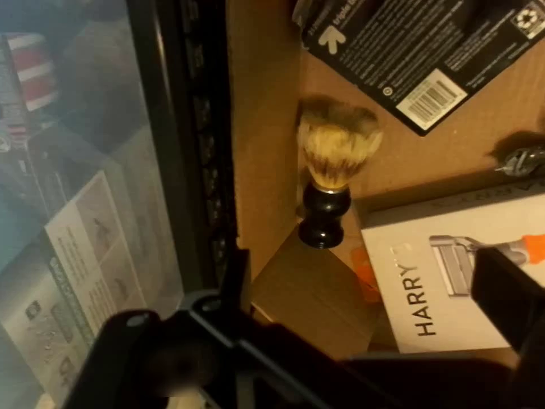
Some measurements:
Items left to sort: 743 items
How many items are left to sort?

743 items

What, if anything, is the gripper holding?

The gripper isn't holding anything.

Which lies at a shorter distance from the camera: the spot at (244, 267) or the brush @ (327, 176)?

Closer: the spot at (244, 267)

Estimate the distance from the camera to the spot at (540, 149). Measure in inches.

Around 10.2 inches.

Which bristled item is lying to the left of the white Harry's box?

A shaving brush is lying to the left of the Harry's box.

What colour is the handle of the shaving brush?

The shaving brush's handle is black.

